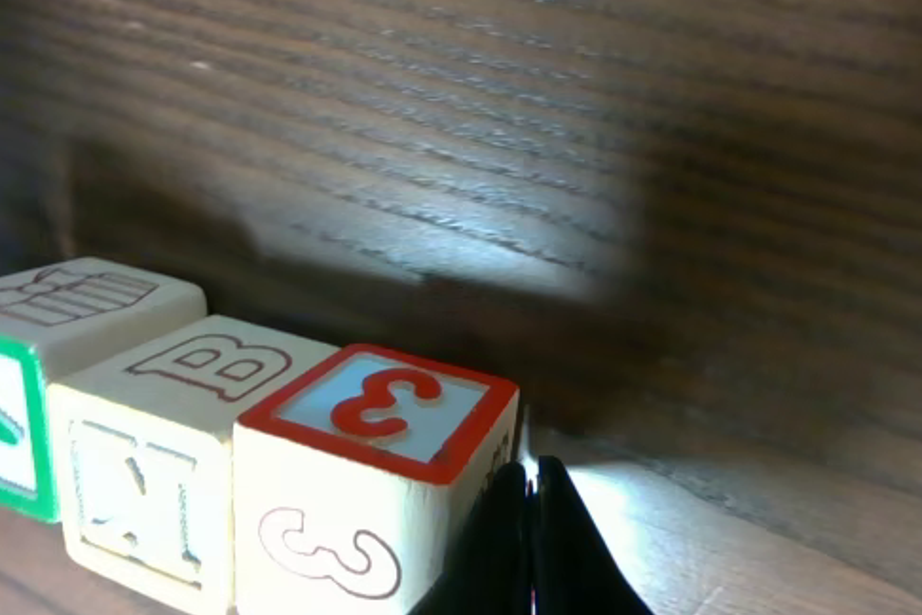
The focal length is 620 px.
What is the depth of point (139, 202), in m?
0.113
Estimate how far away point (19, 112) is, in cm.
11.5
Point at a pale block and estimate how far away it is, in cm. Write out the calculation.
Pixel: (368, 450)
Endpoints: (236, 488), (482, 488)
Apparent size = 482 - 236 = 246 px
Physical size ≈ 3.3 cm
Distance = focal length · physical size / apparent size = 620 · 3.3 / 246 = 8.3 cm
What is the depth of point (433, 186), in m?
0.099
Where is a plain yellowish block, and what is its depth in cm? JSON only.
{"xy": [147, 410], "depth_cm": 8.6}
